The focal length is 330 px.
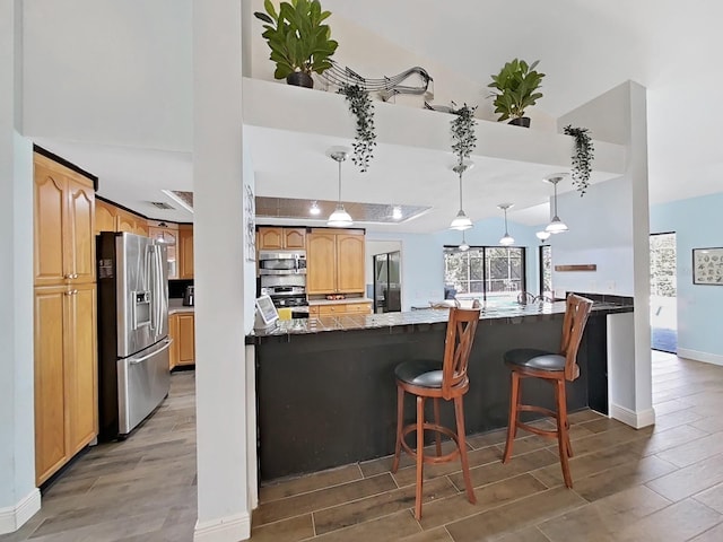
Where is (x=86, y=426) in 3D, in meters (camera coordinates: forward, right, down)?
(2.47, -2.09, 1.18)

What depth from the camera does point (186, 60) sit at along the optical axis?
6.63 ft

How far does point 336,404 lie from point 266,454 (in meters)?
0.54

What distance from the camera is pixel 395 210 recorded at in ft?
15.0

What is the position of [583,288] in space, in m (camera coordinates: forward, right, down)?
(3.40, 2.32, 0.18)

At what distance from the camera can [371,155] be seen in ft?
6.89

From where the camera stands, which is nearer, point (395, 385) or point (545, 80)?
point (395, 385)

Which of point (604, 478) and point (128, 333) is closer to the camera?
point (604, 478)

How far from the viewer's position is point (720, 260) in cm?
442

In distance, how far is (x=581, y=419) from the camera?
9.68 ft

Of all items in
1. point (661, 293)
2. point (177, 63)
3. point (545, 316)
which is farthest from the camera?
point (661, 293)

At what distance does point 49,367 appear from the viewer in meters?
2.09

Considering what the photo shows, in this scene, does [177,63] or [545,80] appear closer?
[177,63]

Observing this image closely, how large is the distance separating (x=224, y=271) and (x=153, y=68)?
54.7 inches

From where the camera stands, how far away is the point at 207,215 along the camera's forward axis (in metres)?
1.64

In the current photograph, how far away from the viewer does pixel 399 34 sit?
301 centimetres

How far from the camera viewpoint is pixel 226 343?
1661 millimetres

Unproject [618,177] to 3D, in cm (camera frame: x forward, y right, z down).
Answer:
(292, 231, -84)

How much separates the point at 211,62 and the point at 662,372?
5845mm

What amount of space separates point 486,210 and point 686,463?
3.08 meters

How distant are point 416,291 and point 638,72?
486cm

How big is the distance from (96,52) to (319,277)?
4.23 meters

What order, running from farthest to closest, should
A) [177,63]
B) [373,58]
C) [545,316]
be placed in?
[373,58], [545,316], [177,63]
